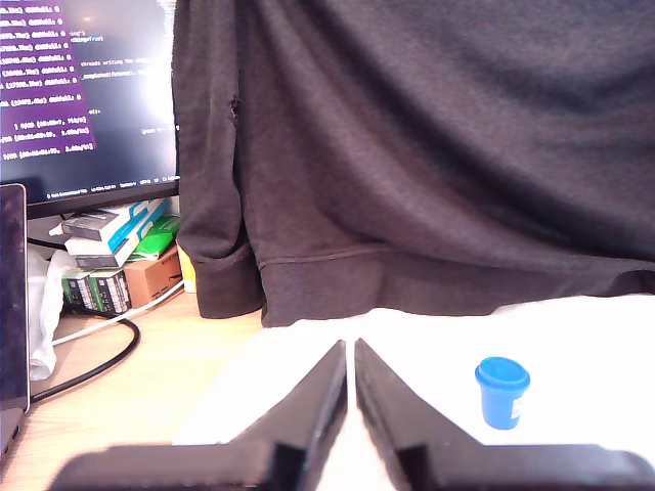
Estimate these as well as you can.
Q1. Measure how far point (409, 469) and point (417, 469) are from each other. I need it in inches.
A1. 0.2 in.

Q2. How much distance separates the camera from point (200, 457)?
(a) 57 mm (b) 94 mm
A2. (a) 57 mm

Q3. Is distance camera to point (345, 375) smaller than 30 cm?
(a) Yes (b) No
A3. (a) Yes

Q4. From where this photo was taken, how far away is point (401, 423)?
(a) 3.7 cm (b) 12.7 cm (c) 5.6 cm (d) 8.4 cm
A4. (d) 8.4 cm

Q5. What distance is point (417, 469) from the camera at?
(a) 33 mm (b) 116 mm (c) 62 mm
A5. (c) 62 mm

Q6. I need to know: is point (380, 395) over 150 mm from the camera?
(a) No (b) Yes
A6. (a) No

